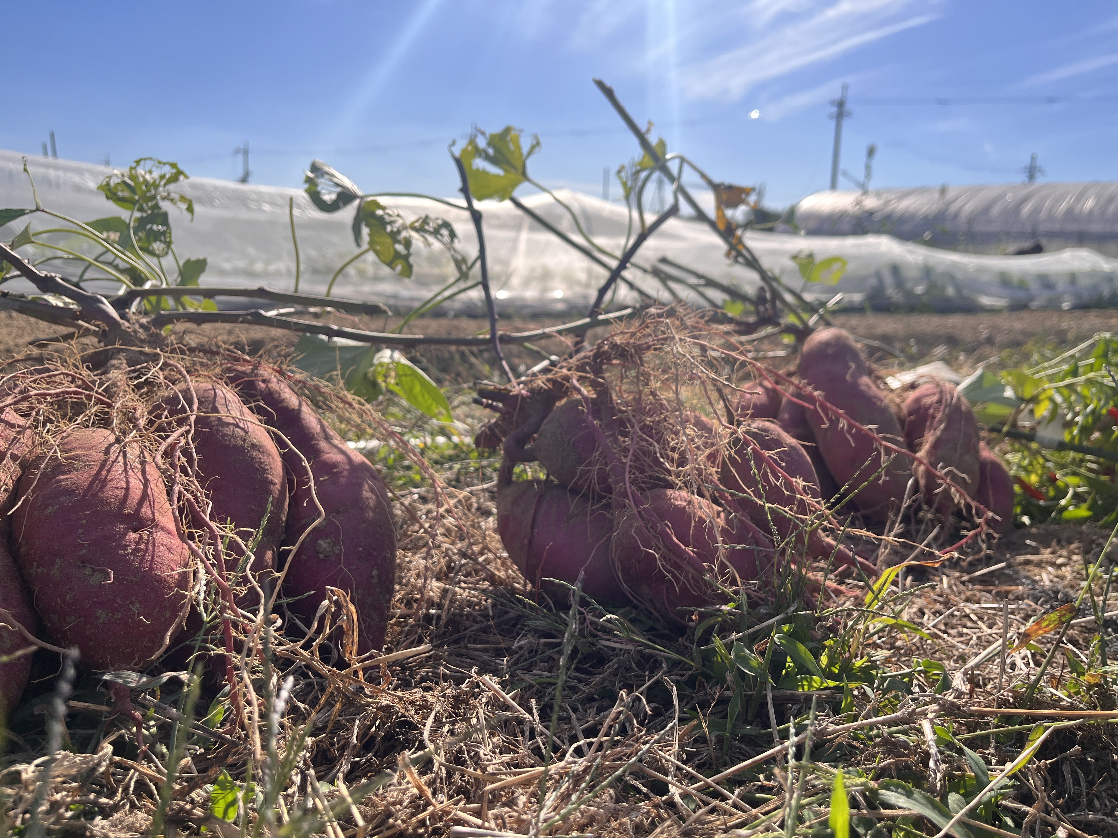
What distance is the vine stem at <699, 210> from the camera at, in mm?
743 millimetres
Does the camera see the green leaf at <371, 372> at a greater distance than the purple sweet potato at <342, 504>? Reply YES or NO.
YES
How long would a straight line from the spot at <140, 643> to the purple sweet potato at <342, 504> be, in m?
0.113 metres
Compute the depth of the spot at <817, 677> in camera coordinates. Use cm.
37.2 centimetres
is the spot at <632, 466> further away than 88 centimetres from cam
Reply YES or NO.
NO
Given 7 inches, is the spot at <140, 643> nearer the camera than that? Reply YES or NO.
NO
